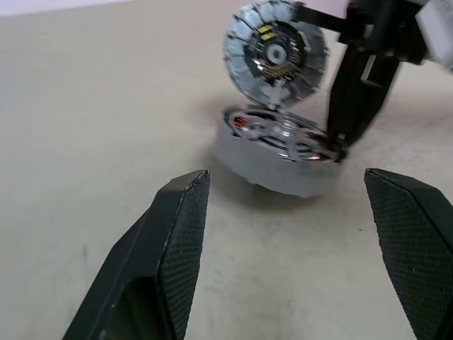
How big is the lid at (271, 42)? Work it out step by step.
Physical size ~ 7.7 cm
Endpoints: (256, 2), (294, 102)
Size in pixels = sqrt((294 - 256)**2 + (102 - 2)**2) = 107 px
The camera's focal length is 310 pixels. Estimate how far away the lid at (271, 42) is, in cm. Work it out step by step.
Distance = focal length * physical size / size in pixels = 310 * 7.7 / 107 = 22.3 cm
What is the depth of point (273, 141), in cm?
19.7
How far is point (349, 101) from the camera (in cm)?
20.5
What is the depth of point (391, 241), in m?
0.085
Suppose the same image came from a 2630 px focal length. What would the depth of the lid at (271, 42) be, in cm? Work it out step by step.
Distance = focal length * physical size / size in pixels = 2630 * 7.7 / 107 = 189.3 cm
